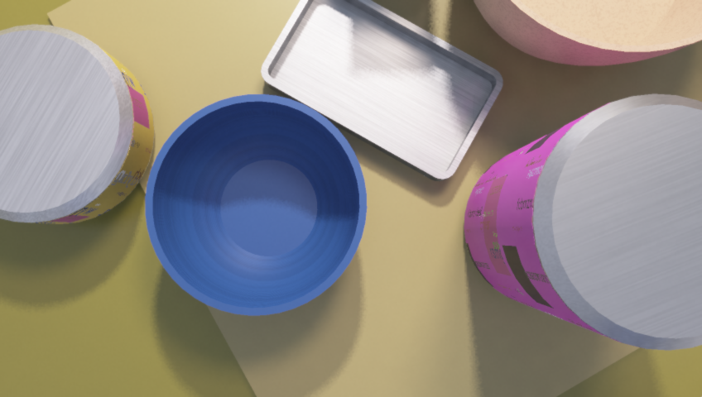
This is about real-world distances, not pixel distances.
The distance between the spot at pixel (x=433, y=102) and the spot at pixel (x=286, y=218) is 8.8 centimeters.
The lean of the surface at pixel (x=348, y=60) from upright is 90 degrees.
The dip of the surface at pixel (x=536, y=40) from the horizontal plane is 81 degrees.
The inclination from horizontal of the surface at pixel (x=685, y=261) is 0 degrees.
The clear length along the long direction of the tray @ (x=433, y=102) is 9.5 centimeters.
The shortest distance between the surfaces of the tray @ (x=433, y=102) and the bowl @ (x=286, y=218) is 1.1 centimeters.
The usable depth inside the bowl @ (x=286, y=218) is 3.7 centimeters.
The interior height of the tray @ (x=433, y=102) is 0.9 centimeters.
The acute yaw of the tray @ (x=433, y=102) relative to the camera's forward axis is 61 degrees.
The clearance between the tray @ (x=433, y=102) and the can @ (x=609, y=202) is 1.2 centimeters.
